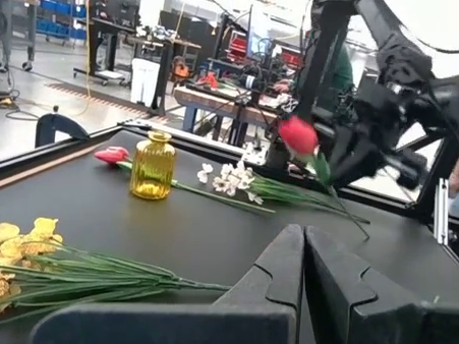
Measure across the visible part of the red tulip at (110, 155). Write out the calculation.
Physical span ≈ 5.1 cm
Opposite edges: (99, 159), (126, 150)
Apparent span = √((126 − 99)² + (159 − 150)²) = 28 px
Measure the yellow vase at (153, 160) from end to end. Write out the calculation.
Physical span ≈ 10.3 cm
Opposite edges: (147, 199), (158, 133)
Apparent span = √((158 − 147)² + (199 − 133)²) = 67 px
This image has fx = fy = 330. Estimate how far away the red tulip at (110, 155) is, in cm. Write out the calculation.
Distance = focal length × physical span / apparent span = 330 × 5.1 / 28 = 60.1 cm
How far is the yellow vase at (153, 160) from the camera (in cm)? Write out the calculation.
Distance = focal length × physical span / apparent span = 330 × 10.3 / 67 = 50.7 cm
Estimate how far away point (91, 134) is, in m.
0.642
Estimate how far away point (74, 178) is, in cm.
50.2
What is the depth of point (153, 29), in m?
4.379
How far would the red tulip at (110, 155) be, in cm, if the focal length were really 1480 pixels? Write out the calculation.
Distance = focal length × physical span / apparent span = 1480 × 5.1 / 28 = 269.6 cm
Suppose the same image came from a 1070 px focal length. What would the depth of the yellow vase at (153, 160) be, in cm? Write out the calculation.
Distance = focal length × physical span / apparent span = 1070 × 10.3 / 67 = 164.5 cm
